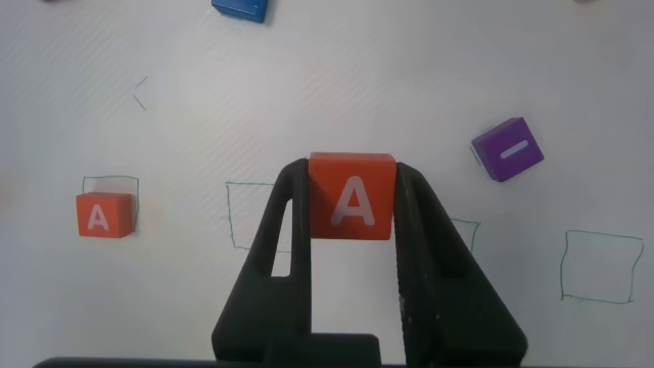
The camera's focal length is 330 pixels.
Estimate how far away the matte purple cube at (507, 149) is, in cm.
20.7
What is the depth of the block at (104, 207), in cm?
23.2
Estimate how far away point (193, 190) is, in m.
0.235
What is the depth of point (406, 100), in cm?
21.5
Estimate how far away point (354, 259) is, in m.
0.234
